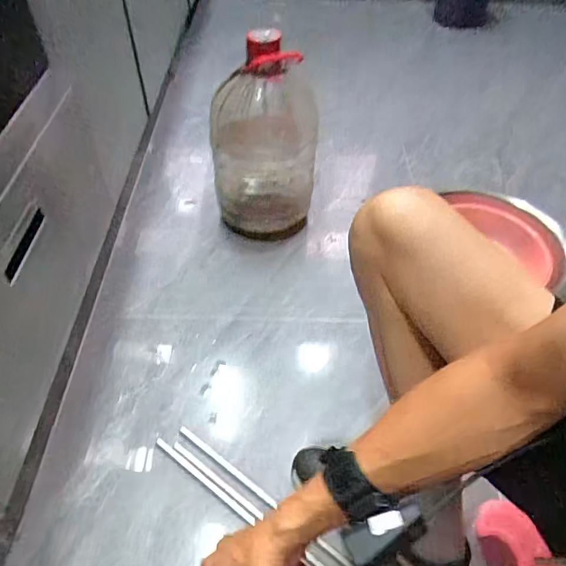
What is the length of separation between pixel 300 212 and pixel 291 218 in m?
0.030

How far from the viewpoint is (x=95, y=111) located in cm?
142.1

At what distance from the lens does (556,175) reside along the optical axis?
156.0 centimetres

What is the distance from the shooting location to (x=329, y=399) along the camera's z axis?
2.673ft

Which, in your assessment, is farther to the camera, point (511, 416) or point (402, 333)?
point (402, 333)

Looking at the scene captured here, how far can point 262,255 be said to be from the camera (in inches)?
40.44

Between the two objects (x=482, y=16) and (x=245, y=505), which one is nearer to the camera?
(x=245, y=505)

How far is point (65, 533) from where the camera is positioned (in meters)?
0.663

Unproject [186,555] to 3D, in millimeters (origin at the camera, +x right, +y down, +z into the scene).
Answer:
(-139, 393, 654)

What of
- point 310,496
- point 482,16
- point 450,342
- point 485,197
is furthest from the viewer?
point 482,16

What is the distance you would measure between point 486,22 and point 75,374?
1820 millimetres

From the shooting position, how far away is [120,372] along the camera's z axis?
0.856m

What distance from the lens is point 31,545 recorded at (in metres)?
0.645

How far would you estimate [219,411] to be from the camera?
2.597 feet

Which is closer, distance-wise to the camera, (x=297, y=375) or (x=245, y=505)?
(x=245, y=505)

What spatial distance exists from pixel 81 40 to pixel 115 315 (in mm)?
773

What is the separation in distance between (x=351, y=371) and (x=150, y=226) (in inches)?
24.28

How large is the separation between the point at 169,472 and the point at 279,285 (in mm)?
437

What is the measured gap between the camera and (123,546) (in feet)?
2.159

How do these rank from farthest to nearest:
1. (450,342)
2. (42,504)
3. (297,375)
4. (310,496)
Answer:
(297,375), (42,504), (450,342), (310,496)

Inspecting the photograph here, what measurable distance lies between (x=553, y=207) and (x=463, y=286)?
1.383m

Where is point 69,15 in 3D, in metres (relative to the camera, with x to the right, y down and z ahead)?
(-0.528, -0.662, 1.121)

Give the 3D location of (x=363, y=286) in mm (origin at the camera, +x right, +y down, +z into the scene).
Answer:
(91, 4, 509)
